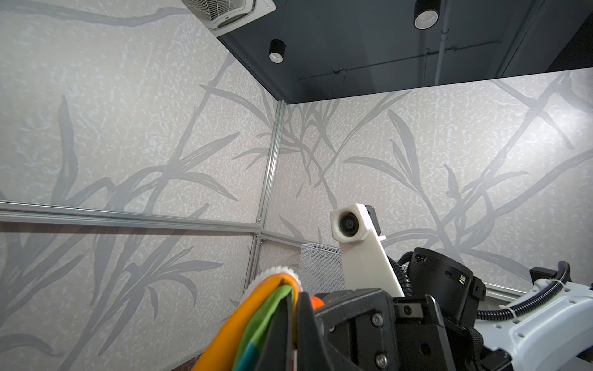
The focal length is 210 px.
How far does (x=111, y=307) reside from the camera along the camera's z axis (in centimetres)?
48.8

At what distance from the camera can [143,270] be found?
1.783 ft

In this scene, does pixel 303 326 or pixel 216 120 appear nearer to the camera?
pixel 303 326

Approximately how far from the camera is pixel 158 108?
0.545 metres

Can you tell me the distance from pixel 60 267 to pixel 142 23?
1.740 ft

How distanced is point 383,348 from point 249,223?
2.429 ft

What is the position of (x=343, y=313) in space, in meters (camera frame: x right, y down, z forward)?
(0.029, 0.073, 0.127)

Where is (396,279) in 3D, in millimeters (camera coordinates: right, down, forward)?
(87, 76, 179)

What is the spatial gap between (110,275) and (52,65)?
415 millimetres

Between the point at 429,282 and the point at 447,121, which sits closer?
the point at 429,282

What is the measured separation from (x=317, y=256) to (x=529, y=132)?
695 mm

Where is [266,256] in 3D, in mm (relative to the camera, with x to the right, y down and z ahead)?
(-126, 287, 889)

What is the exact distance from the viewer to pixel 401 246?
665mm

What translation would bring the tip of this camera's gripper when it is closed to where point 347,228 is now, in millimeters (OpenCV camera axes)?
(50, -12, 102)

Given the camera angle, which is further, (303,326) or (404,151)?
(404,151)

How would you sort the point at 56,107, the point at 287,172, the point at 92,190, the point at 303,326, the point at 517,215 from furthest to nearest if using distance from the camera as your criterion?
the point at 287,172 → the point at 517,215 → the point at 92,190 → the point at 56,107 → the point at 303,326

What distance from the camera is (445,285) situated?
0.204 metres

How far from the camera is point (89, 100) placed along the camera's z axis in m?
0.429

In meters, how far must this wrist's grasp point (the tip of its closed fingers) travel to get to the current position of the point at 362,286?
0.119

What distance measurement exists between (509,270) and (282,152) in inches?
32.28

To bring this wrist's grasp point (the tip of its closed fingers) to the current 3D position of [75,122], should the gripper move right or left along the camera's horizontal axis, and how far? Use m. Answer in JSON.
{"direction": "left", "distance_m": 0.439}

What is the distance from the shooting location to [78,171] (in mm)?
424

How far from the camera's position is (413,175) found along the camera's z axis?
68.7cm

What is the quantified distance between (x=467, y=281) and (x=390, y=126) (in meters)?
0.642

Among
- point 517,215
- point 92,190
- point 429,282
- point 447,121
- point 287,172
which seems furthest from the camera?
point 287,172

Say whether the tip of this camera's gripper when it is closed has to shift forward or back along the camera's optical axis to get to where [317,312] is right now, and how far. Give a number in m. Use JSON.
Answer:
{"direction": "forward", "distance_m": 0.023}

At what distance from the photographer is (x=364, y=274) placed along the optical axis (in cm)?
18.9
